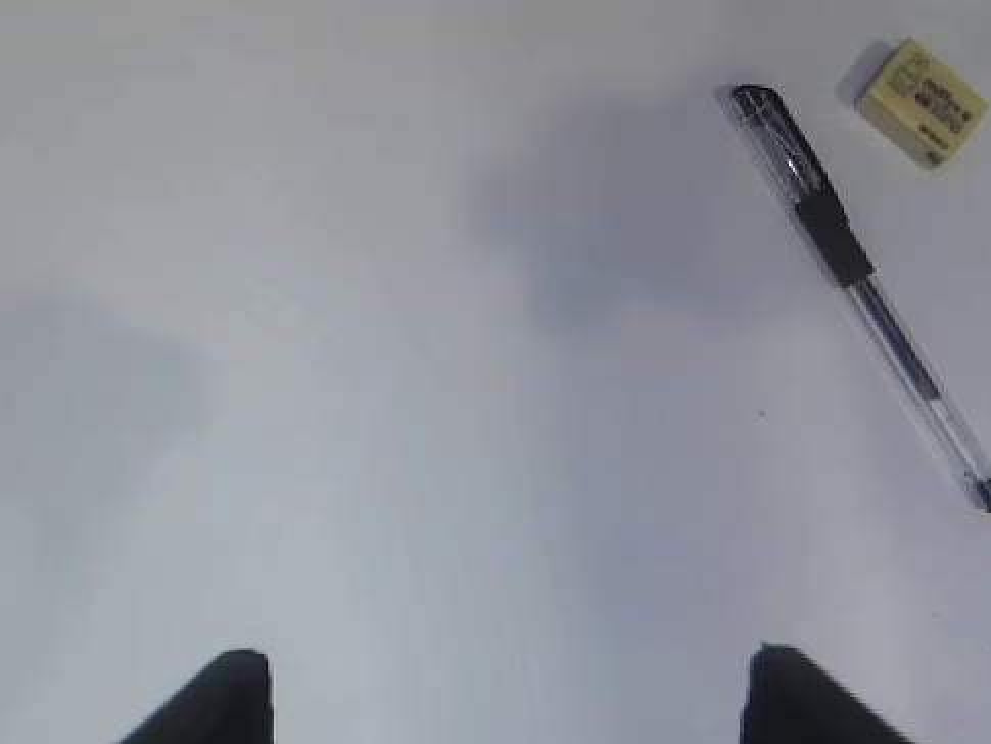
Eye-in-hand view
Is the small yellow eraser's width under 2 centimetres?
No.

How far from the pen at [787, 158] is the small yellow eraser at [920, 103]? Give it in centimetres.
4.1

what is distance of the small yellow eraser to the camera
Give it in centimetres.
30.0

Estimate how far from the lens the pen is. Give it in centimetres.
30.3

